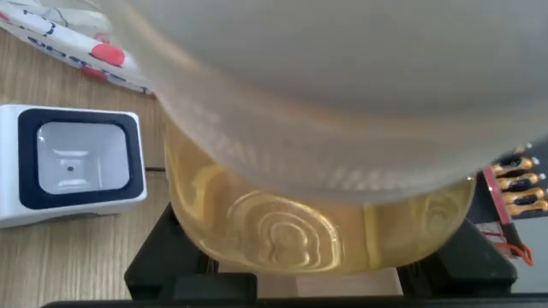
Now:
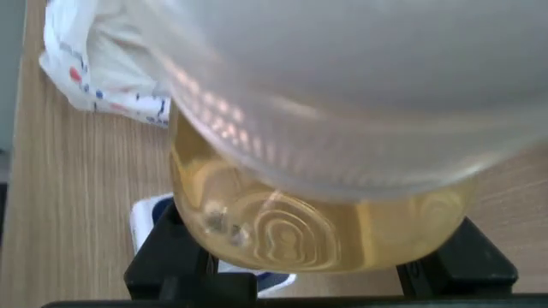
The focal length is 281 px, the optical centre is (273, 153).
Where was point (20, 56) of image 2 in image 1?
out of view
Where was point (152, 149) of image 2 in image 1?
[28, 69]
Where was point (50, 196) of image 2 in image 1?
out of view
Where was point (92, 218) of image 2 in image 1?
out of view
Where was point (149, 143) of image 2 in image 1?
[25, 62]
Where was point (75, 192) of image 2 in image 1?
out of view
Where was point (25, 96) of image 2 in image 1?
out of view
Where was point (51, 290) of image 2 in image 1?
out of view
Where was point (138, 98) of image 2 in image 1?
[25, 13]
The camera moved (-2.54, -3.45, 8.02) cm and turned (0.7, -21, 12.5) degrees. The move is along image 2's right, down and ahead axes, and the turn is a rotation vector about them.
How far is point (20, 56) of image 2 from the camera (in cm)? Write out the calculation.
Match in image 1: out of view, so can't triangulate
Depth by eye ≈ 26.7 cm
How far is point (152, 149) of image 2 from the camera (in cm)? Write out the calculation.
Match in image 1: (28, 69)
Lens distortion: small
Without the rotation = (28, 69) rotated by (-0.7, 21, -12.5) degrees = (161, 123)
Disparity in y = 123 − 149 = -26 px
Pixels from centre = 123 − 153 = -30 px
Depth = (focal length × move down − pixels from centre × move ahead) ÷ disparity = (281 × (-3.45) − (-30) × 8.02) ÷ (-26) = (-969.45 − (-240.6)) ÷ (-26) = -728.85 ÷ (-26) = 28.0 cm
